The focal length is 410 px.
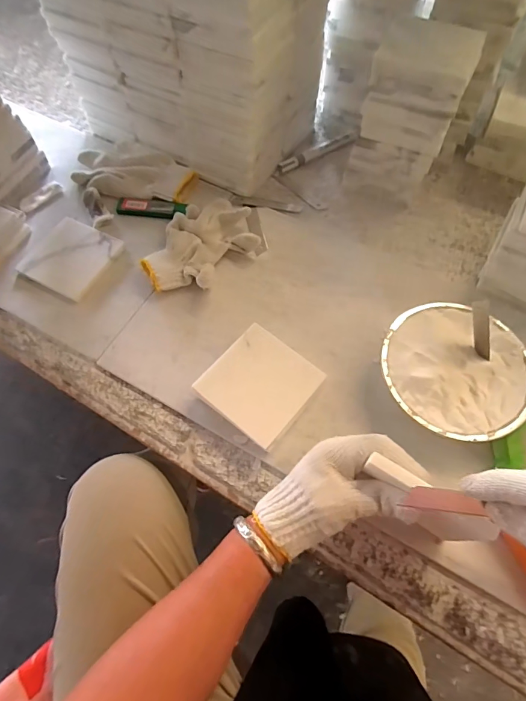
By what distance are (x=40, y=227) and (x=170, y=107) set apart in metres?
0.24

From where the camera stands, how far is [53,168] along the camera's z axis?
0.61m

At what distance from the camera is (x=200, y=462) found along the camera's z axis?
43.0 cm

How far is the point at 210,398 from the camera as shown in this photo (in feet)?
1.35

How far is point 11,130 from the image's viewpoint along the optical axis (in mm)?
527

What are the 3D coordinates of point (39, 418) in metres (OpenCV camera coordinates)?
(-0.705, 0.214, 1.283)

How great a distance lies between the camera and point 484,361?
42.3cm

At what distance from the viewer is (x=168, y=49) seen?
18.29 inches

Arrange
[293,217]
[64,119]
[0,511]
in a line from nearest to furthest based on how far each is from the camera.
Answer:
[293,217], [64,119], [0,511]

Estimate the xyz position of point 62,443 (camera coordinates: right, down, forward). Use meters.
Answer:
(-0.637, 0.297, 1.291)

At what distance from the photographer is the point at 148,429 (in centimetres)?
44.7

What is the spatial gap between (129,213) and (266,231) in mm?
192

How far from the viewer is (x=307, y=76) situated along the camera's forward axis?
1.861ft

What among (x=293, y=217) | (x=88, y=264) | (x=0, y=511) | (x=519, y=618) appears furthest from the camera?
(x=0, y=511)

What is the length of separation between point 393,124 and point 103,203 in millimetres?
392

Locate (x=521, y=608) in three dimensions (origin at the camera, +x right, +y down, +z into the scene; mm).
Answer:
(227, 227, 357)

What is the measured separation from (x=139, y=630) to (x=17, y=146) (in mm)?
591

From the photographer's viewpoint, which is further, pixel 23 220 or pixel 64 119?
pixel 64 119

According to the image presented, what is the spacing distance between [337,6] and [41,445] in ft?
4.28

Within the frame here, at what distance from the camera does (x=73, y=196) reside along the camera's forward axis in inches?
23.26

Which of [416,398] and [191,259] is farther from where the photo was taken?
[191,259]

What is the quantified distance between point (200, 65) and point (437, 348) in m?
0.41

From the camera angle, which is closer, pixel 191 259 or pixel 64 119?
pixel 191 259
